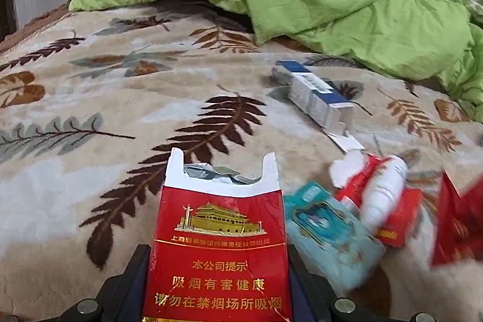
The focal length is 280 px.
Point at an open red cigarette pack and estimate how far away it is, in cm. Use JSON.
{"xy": [218, 262], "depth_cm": 10.5}
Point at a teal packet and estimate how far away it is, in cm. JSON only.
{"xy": [328, 239], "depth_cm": 15.9}
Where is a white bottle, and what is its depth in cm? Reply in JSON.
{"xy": [383, 193], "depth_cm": 18.9}
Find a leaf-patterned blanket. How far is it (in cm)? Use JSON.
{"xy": [34, 157], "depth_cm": 20.2}
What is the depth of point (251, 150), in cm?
24.5
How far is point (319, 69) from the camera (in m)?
0.41
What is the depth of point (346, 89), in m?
0.38
